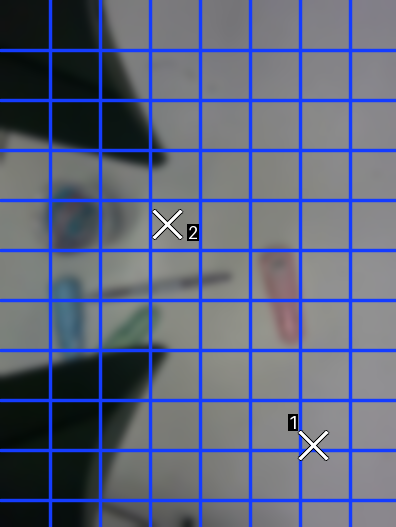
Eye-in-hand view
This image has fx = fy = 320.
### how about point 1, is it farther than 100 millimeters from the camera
Yes

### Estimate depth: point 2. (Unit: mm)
292

